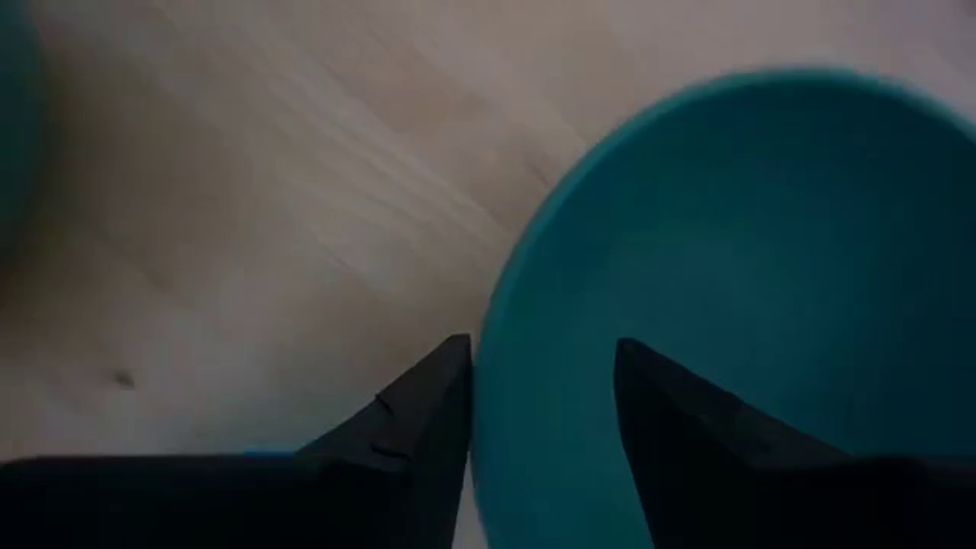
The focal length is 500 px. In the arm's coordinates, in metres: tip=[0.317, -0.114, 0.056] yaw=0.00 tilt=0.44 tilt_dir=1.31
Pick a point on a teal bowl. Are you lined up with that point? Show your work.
Teal bowl: at (22, 78)
Spot straight below the gripper: (501, 341)
Error right in the image ≈ -0.142 m
Error up in the image ≈ 0.077 m
Image right, in the arm's axes = (cos(yaw), sin(yaw)) = (cos(0.00), sin(0.00)) = (1.000, 0.000)
Image up, in the arm's axes = (-sin(yaw), cos(yaw)) = (0.000, 1.000)
Move = error right × image right + error up × image up = -0.142 × (1.000, 0.000) + 0.077 × (0.000, 1.000) = (-0.142, 0.077) m
Goal = tip + move = (0.317, -0.114) + (-0.142, 0.077) = (0.175, -0.037) m
Length of the move = √((-0.142)² + 0.077²) = 0.162 m
Lined up (within 0.02 m)? 0.162 ≥ 0.02, so no
